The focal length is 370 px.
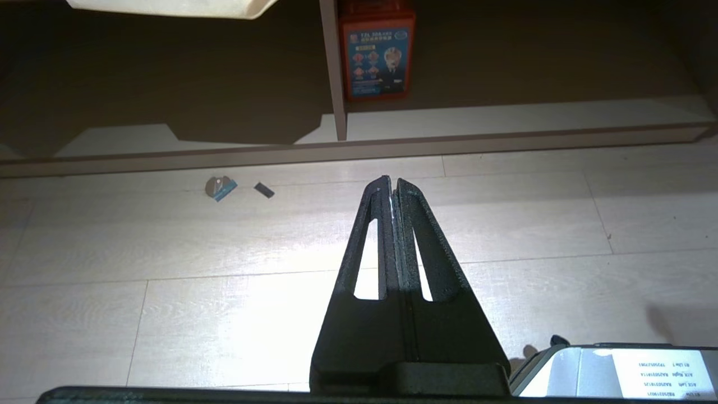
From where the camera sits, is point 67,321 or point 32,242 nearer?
point 67,321

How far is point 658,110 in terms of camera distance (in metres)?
0.773

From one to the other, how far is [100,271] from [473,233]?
0.757 meters

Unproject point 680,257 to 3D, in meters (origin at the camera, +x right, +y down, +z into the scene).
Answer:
(0.630, 0.106, 0.715)

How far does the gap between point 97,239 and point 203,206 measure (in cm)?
22.4

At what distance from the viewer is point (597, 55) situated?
2.757 feet

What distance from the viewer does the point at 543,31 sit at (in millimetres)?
877

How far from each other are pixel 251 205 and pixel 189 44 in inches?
17.25

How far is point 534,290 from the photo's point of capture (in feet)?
2.268

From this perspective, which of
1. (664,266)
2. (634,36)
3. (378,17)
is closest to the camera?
(378,17)

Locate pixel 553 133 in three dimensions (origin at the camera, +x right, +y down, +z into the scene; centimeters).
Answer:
(40.4, -14.7, 76.5)

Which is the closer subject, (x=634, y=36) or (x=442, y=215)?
(x=442, y=215)

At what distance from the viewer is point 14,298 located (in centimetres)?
70.4

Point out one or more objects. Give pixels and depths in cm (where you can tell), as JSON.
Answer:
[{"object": "cream tote bag", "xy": [168, 7]}, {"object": "red box", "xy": [376, 53], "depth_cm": 69.3}, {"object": "shoe shelf", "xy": [359, 148], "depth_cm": 78.1}, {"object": "upright divider", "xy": [332, 68], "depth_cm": 58.3}, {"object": "pale floor", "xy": [168, 313], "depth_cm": 68.6}]

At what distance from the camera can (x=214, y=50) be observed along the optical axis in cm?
86.7

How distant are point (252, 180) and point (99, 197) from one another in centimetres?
34.1

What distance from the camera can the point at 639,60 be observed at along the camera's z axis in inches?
32.75

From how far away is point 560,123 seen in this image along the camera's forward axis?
76.6cm
